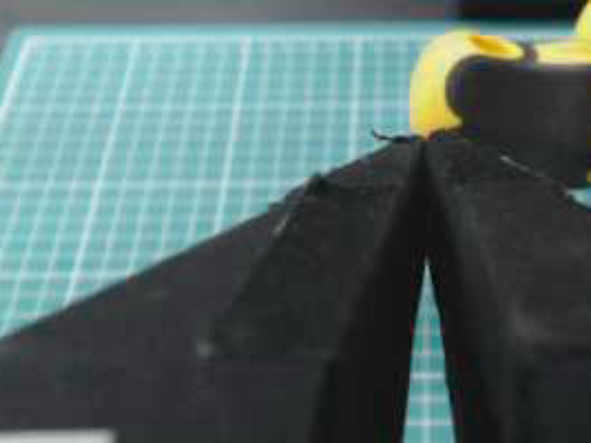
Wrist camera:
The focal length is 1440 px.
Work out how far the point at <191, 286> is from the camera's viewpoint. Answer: approximately 10 cm
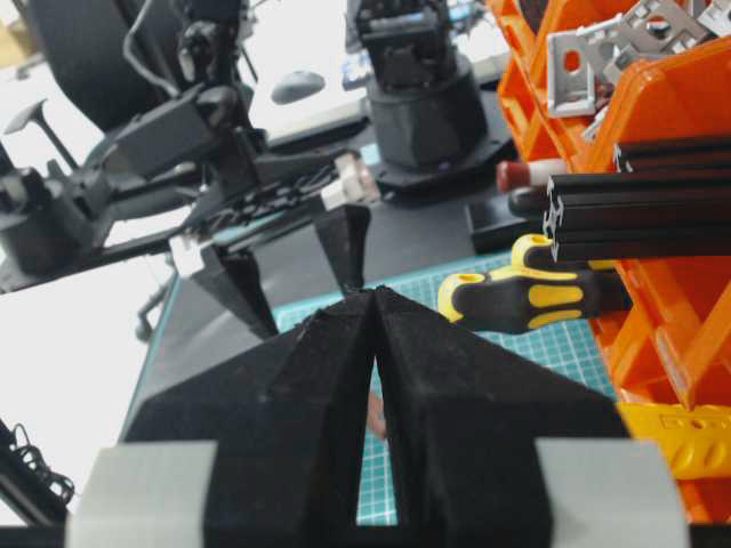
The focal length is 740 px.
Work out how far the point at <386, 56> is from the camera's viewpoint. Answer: approximately 67 cm
